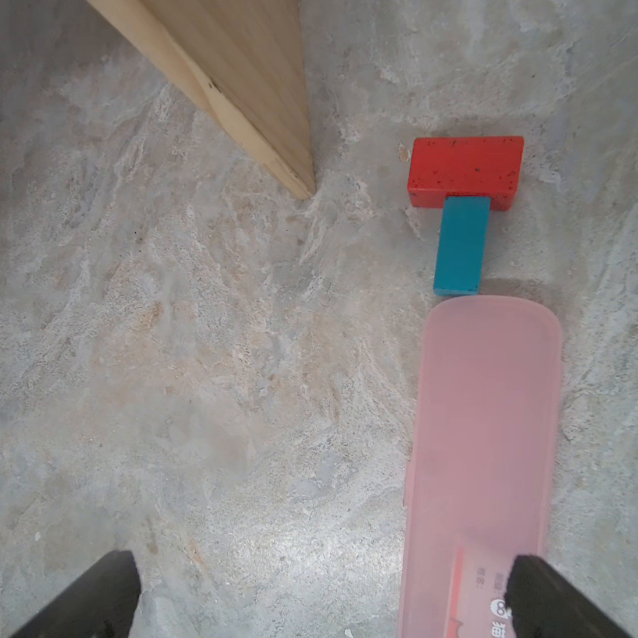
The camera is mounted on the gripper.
Which sideways direction, right or left, would not bring the gripper nearer to the red block @ <455, 164> as the camera sees it?
[1] left
[2] right

1

Would a sideways shift to the camera's left take the gripper away from or toward the blue block @ <463, 211>?
[1] away from
[2] toward

1

Would the NumPy slice img[:, img.shape[1] // 2:] include the blue block @ <463, 211>?
[1] no
[2] yes

2

